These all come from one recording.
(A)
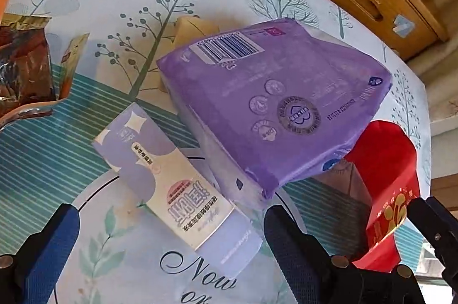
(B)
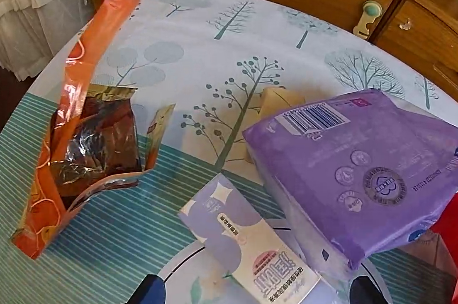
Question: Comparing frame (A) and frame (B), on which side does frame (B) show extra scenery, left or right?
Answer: Left.

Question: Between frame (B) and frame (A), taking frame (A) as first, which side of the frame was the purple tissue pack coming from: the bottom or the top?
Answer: The top.

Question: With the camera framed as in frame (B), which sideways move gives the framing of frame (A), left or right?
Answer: Right.

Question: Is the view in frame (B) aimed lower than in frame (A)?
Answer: No.

